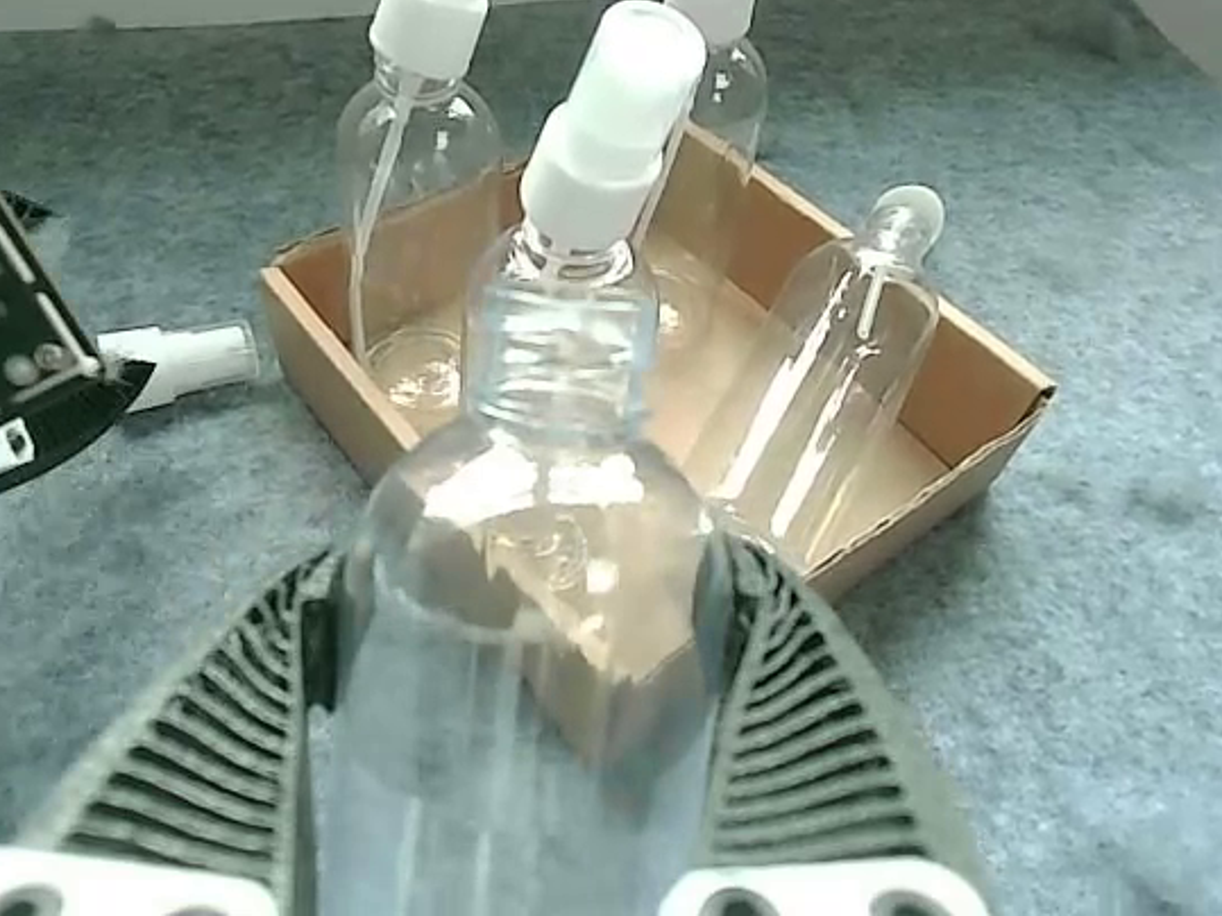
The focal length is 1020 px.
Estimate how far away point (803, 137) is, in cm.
42.2
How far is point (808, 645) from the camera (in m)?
0.106
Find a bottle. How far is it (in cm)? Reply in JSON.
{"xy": [416, 132], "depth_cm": 23.8}
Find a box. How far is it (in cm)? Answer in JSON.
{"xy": [980, 395], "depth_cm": 28.6}
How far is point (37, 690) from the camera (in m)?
0.234
